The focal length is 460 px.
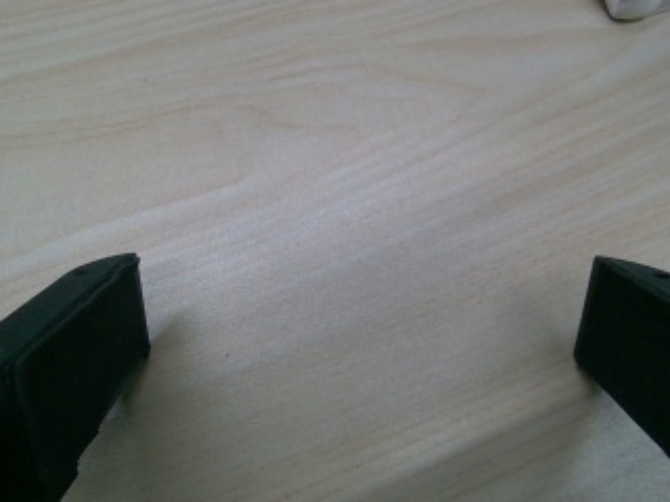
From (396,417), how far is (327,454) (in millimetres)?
16

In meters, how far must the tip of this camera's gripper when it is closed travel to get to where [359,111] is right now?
0.05

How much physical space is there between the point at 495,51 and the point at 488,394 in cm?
10.4

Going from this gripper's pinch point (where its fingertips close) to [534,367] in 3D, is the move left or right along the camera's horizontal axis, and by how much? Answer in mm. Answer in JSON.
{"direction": "right", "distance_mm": 38}

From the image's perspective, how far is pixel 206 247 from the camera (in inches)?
4.34

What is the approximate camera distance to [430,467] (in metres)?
0.09

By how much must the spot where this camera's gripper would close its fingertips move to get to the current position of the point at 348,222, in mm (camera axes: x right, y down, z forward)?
(-3, -15, 0)

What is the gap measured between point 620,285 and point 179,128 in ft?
0.36

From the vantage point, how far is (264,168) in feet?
0.40

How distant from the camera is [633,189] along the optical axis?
0.397 ft

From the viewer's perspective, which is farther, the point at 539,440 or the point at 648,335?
the point at 539,440

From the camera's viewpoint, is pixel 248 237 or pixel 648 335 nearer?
pixel 648 335

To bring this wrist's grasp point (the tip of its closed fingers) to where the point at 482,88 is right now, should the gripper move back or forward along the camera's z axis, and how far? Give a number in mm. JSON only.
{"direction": "forward", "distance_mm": 21}

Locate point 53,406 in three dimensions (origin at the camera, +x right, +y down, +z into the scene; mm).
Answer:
(-39, 22, 62)

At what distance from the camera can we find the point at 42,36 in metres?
0.14

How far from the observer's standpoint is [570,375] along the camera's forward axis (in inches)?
3.92

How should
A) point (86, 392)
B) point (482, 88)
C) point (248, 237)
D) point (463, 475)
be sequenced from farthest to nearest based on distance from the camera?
point (482, 88) > point (248, 237) > point (463, 475) > point (86, 392)

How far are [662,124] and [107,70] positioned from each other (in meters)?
0.16

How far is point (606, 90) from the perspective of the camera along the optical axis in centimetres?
13.6

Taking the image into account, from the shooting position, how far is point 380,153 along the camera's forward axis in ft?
0.41

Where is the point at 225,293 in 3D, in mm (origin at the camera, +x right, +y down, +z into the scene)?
(-26, 10, 105)

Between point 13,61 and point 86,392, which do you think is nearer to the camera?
point 86,392

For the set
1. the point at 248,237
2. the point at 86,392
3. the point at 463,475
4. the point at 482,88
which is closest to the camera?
the point at 86,392

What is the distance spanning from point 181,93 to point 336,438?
0.338 feet

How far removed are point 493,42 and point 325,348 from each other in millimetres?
109

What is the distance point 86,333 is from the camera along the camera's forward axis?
0.07 meters

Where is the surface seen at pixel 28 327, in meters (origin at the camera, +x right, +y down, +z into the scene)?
(-0.043, 0.011, 0.062)
